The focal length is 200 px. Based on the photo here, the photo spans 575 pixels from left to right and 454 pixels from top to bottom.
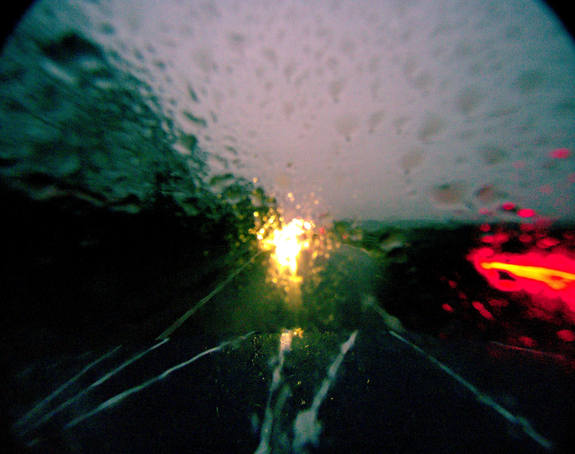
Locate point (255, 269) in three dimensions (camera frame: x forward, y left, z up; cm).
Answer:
(804, 134, -161)

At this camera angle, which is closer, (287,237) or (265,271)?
(265,271)

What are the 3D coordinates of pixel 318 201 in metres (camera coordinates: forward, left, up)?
(2.61, -0.39, 0.36)

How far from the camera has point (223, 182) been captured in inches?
1092

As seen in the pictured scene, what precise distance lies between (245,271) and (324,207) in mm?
5918

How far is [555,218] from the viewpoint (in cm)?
163

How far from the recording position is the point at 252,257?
1194 centimetres

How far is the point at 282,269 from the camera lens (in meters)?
7.84

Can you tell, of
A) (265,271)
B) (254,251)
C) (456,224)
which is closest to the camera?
(456,224)

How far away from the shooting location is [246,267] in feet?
28.3

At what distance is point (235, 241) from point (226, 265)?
18.5m

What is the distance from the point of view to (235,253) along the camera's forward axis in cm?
1539

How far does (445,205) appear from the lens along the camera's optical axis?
7.52 ft

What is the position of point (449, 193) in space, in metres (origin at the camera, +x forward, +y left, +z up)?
(1.77, -1.41, 0.32)

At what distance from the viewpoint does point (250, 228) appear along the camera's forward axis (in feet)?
136

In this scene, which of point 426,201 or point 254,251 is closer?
point 426,201

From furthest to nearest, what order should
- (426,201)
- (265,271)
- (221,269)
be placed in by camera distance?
(221,269)
(265,271)
(426,201)

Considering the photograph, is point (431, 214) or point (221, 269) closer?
point (431, 214)

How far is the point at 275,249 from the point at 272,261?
5.05 m

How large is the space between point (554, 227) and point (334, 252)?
36.8 ft

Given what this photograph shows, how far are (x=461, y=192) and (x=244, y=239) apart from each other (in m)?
30.3

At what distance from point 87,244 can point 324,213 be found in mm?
10452

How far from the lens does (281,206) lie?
7906 cm
